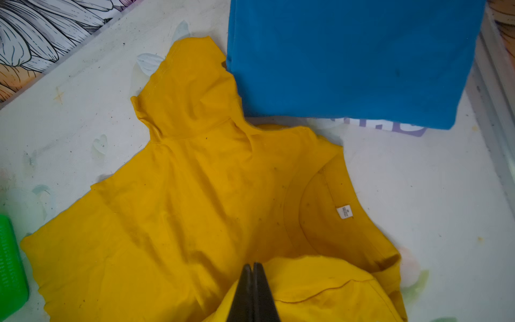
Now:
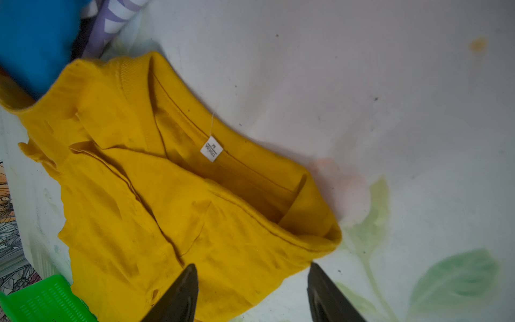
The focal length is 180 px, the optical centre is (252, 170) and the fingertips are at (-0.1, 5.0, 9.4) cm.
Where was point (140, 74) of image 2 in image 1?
[332, 154]
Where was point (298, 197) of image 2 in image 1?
[390, 267]
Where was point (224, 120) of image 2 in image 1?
[359, 201]
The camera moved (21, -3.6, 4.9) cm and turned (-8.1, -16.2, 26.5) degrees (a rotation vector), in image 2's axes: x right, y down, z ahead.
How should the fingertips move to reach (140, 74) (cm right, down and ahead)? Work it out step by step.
Match in image 1: (332, 154)
Lens distortion: small
Corrected for the turn = (332, 154) rotated by (8.1, 16.2, -26.5) degrees = (380, 67)
Disparity in x = 380 − 140 = 240 px
Pixels from centre = 380 − 252 = 128 px
Depth = (focal length × move right − pixels from centre × move ahead) / disparity = (180 × 21 − 128 × 4.9) / 240 = (3780 − 627.2) / 240 = 3152.8 / 240 = 13.1 cm
Right of the camera ≈ -8.1 cm
Down from the camera ≈ -6.5 cm
From the fingertips = (right, down, depth) − fingertips = (-8.1, -6.5, 13.1) − (-0.1, 5.0, 9.4) = (-8.0, -11.5, 3.7) cm
Between the fingers? no
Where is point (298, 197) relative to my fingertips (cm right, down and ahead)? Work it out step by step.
Match in image 1: (390, 267)
Lens distortion: small
Corrected for the turn = (390, 267) rotated by (8.1, 16.2, -26.5) degrees = (522, 160)
Disparity in x = 522 − 298 = 224 px
Pixels from centre = 522 − 252 = 270 px
Depth = (focal length × move right − pixels from centre × move ahead) / disparity = (180 × 21 − 270 × 4.9) / 224 = (3780 − 1323) / 224 = 2457 / 224 = 11.0 cm
Right of the camera = (x − centre x) × depth / focal length = (298 − 252) × 11.0 / 180 = 2.8 cm
Down from the camera = (y − centre y) × depth / focal length = (197 − 170) × 11.0 / 180 = 1.6 cm
From the fingertips = (right, down, depth) − fingertips = (2.8, 1.6, 11.0) − (-0.1, 5.0, 9.4) = (2.9, -3.4, 1.6) cm
Between the fingers? no
